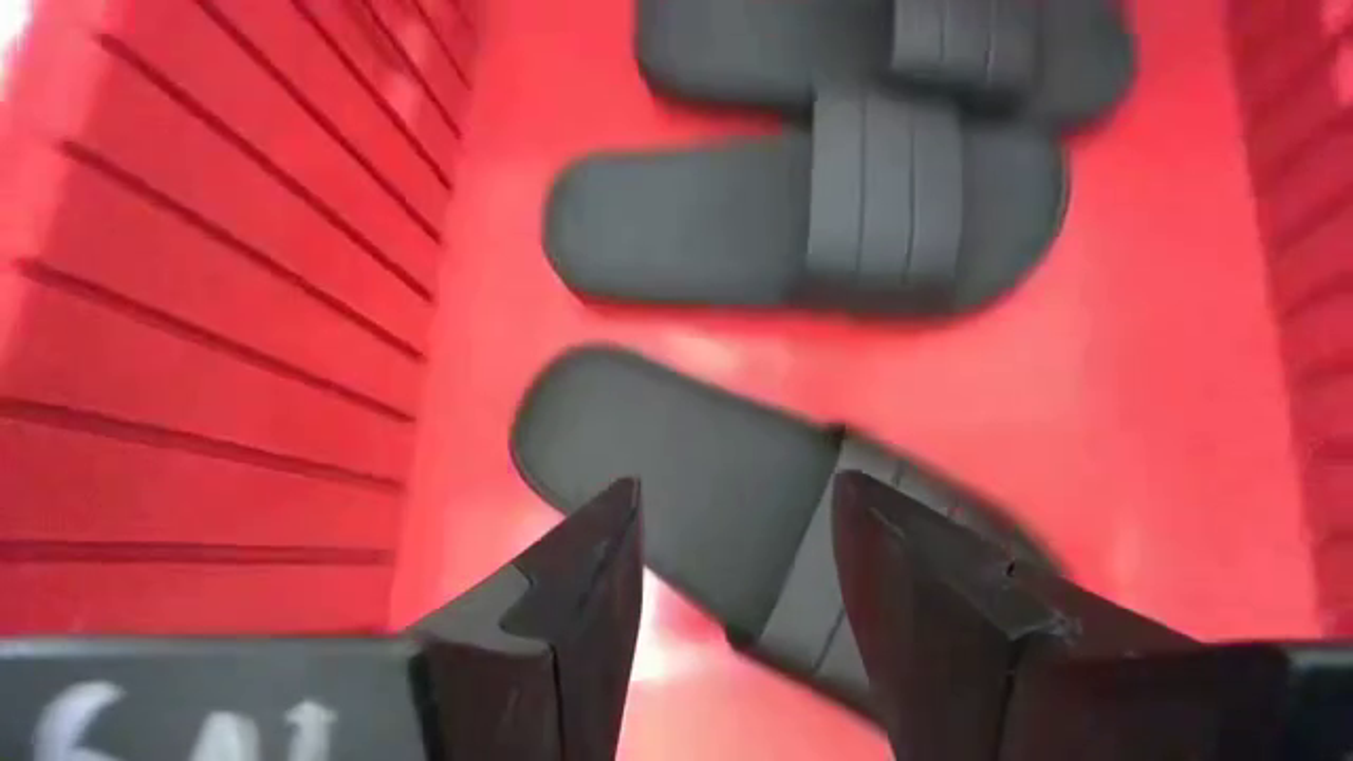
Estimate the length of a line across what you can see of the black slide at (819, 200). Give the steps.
Real span: about 23.4 cm
Opposite edges: (555, 186), (1062, 213)
Span in pixels = sqrt((1062 - 555)^2 + (213 - 186)^2) = 508 px
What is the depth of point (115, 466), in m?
0.180
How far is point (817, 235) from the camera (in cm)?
27.4
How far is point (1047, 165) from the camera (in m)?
0.311
